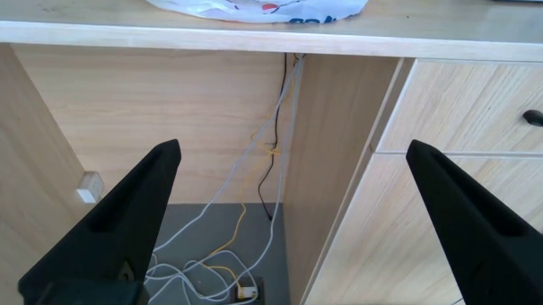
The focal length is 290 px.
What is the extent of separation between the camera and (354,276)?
2.034 ft

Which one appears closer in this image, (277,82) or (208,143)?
(277,82)

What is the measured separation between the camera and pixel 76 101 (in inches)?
32.88

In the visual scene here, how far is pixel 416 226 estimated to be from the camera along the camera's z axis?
0.478m

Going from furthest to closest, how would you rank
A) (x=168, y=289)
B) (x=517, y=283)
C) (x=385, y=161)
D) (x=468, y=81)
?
(x=168, y=289)
(x=385, y=161)
(x=468, y=81)
(x=517, y=283)

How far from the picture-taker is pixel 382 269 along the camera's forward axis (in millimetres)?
589

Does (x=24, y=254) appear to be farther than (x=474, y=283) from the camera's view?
Yes

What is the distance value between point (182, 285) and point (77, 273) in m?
1.054

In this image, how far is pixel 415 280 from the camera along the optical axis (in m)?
0.624

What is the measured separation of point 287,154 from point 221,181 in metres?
0.283

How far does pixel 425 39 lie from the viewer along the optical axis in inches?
10.59

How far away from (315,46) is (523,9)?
0.803 feet

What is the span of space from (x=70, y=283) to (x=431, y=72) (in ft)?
1.066

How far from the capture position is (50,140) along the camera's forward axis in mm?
848

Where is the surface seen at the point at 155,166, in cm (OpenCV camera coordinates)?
(-4.2, 0.5, 10.8)

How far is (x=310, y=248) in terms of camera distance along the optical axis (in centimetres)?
68.5

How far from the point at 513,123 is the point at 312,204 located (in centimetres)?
41.4

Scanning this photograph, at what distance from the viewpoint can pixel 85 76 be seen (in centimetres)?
78.5

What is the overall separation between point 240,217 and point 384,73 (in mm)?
929

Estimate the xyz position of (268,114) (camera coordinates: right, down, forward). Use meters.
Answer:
(-0.005, -0.112, 0.894)

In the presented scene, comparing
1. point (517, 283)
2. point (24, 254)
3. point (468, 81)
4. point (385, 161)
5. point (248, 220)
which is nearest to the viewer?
point (517, 283)

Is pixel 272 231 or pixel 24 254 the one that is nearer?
pixel 24 254

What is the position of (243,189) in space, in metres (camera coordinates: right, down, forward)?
(-0.104, 0.147, 1.143)
